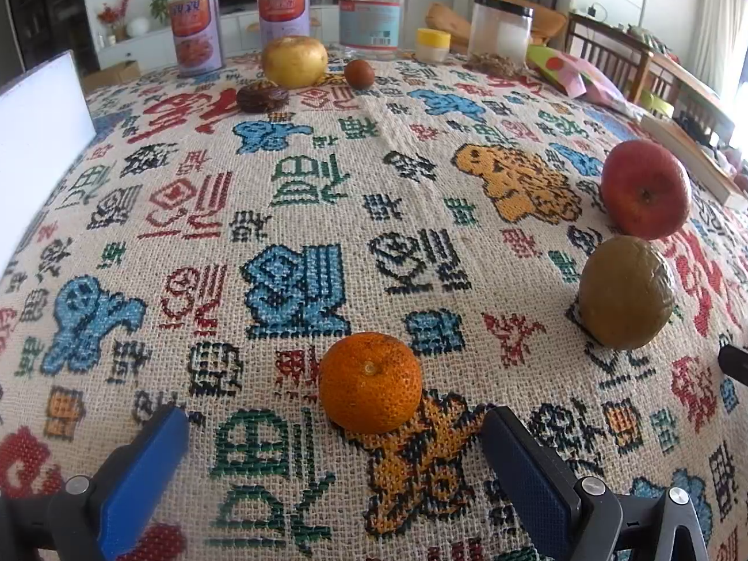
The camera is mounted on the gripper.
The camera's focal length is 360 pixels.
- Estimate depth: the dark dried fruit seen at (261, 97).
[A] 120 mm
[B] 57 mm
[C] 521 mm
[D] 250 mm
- [D] 250 mm
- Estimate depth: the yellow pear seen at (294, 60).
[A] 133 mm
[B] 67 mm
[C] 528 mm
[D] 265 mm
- [D] 265 mm
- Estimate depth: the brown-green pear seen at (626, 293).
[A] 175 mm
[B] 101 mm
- [B] 101 mm
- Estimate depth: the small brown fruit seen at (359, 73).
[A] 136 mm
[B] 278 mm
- [B] 278 mm
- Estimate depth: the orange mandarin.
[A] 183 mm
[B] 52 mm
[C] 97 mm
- [C] 97 mm
